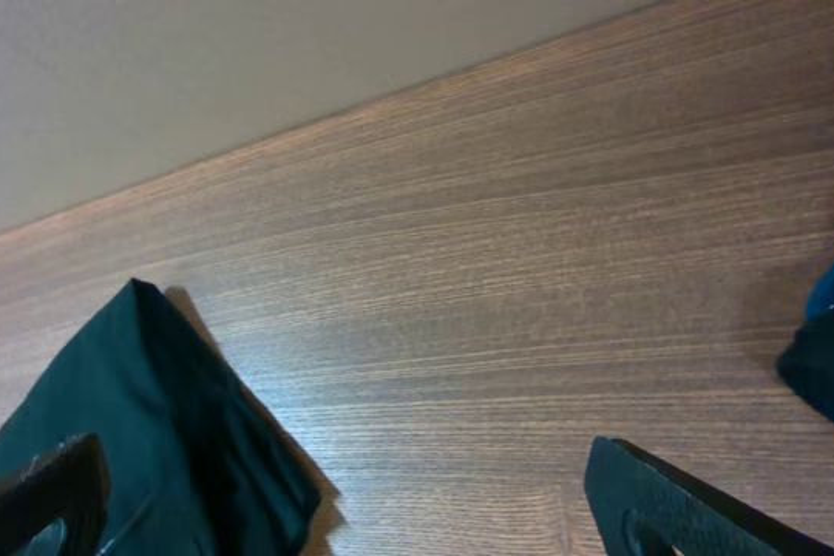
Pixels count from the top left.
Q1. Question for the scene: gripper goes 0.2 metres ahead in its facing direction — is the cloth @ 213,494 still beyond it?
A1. nope

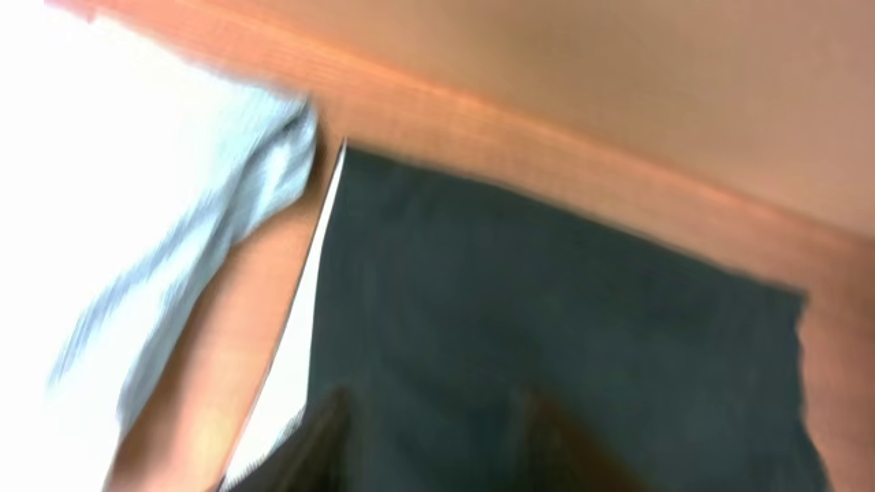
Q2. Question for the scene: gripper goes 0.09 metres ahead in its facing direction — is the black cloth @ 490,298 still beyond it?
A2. yep

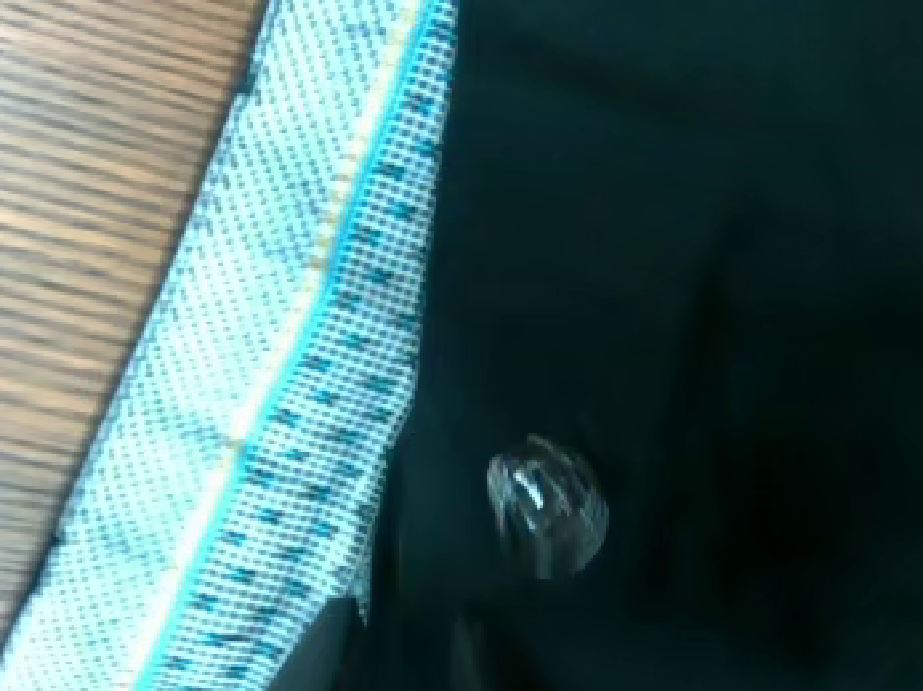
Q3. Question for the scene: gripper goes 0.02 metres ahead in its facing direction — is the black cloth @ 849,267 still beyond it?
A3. yep

